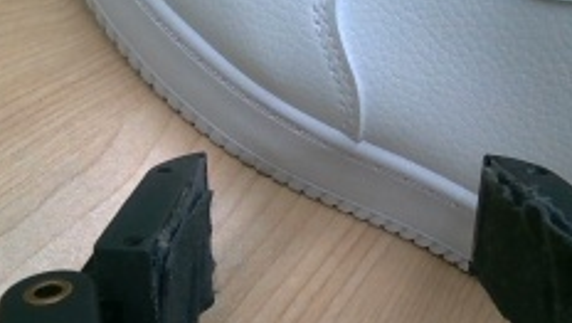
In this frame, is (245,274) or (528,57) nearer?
(528,57)

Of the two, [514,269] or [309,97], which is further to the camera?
[309,97]

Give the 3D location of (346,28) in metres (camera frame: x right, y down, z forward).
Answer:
(0.014, -0.031, 0.128)

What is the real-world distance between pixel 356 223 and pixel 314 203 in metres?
0.014

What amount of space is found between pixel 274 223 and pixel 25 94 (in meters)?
0.076

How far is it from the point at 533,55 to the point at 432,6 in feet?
0.080

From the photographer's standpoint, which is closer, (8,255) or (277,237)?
(8,255)

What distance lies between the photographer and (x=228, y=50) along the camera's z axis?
13.8cm

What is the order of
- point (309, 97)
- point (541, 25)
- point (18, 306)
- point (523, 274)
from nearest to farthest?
1. point (18, 306)
2. point (523, 274)
3. point (541, 25)
4. point (309, 97)

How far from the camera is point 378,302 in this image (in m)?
0.149

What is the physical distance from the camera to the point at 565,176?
107 mm

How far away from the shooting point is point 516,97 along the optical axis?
0.355 feet

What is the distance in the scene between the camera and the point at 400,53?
12.7 cm

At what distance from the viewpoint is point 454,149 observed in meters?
0.116

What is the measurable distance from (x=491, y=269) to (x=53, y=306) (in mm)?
74

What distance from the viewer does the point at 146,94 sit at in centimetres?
15.7

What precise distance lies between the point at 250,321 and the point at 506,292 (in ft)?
0.221

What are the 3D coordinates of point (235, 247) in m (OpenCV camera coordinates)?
(-0.014, 0.023, 0.144)

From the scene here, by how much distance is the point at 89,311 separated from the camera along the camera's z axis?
0.205ft

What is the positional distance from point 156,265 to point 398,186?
3.20 inches

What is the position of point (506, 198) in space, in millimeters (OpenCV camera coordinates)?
(38, 6, 91)

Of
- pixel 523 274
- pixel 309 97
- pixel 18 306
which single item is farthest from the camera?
pixel 309 97

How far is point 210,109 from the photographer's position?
14.9cm
